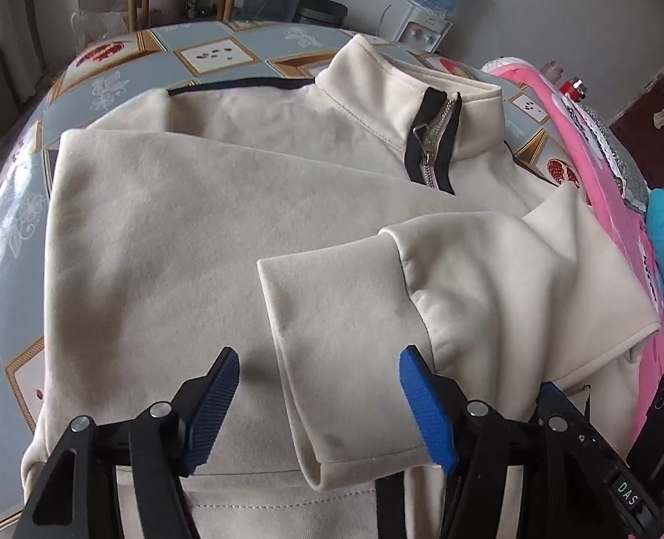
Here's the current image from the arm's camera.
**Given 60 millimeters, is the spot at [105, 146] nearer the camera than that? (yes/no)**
no

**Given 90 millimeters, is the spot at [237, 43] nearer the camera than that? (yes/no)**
no

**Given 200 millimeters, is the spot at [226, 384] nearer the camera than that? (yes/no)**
yes

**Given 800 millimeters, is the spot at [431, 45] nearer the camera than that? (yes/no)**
no

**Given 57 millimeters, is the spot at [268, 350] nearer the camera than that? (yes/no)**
no

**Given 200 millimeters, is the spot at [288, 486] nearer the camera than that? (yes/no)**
yes

